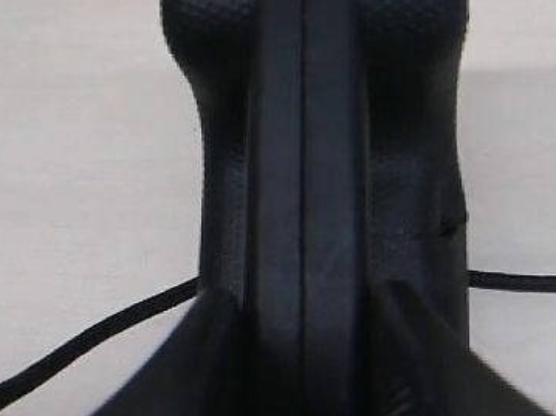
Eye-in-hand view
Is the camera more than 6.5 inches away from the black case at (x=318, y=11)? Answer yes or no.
No.
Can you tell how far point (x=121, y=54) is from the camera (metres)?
About 0.395 metres from the camera.
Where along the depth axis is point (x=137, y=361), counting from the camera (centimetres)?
Point (x=137, y=361) sits about 35.2 centimetres away.
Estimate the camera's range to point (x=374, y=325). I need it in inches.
It's about 4.5 inches away.
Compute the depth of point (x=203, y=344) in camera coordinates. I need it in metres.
About 0.097 metres from the camera.
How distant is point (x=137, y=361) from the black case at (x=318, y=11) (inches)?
I'd say 10.2 inches.
